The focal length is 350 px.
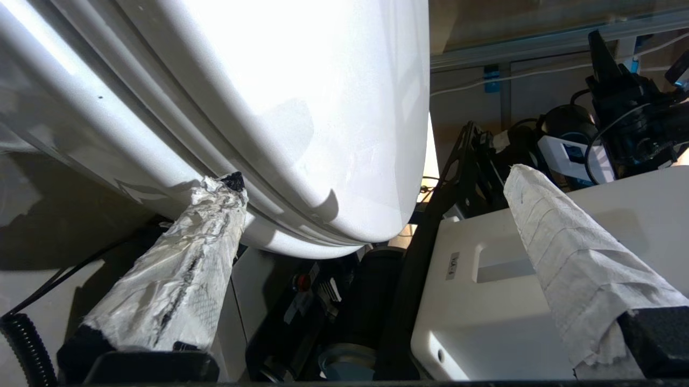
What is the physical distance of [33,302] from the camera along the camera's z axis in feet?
1.372

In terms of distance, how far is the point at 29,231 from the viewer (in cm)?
41.9

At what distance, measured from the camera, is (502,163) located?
0.620 m

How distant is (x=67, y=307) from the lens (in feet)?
1.460

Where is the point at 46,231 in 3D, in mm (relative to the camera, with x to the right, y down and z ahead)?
(-370, 40, 432)

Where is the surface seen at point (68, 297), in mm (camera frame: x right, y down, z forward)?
(-354, 126, 447)

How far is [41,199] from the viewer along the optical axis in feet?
1.405

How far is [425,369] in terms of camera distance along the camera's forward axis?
319mm

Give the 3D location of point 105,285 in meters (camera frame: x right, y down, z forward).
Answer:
(-0.332, 0.120, 0.484)

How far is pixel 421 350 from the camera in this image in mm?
320

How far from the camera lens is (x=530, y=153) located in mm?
609

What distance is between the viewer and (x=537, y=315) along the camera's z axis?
27.3 cm
